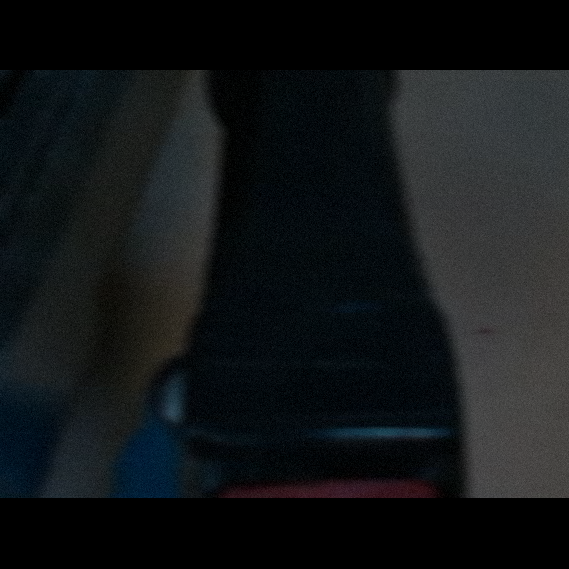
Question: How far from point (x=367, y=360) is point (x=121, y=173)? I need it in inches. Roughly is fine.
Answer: 8

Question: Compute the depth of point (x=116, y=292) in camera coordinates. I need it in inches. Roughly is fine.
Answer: 12

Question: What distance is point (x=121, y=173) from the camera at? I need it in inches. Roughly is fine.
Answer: 11

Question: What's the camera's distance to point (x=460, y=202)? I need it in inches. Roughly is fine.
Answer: 13

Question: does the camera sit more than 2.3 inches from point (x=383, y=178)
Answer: Yes

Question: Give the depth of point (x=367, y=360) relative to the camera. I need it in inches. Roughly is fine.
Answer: 4

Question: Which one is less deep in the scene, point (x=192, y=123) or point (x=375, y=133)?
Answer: point (x=375, y=133)

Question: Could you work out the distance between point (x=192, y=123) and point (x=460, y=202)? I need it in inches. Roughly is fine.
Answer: 4

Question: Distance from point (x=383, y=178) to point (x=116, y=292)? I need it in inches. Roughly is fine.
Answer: 8

